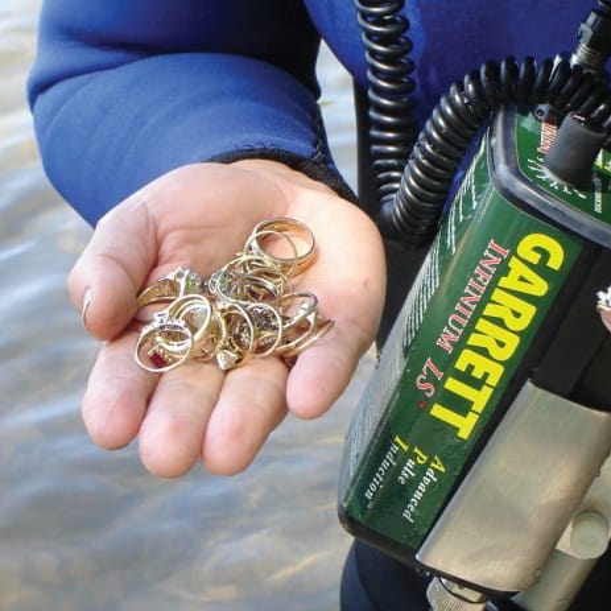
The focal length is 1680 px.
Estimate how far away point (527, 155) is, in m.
0.490
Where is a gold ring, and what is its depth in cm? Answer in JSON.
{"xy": [293, 239], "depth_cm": 60.9}
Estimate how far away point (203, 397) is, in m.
0.536
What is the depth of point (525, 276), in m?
0.477
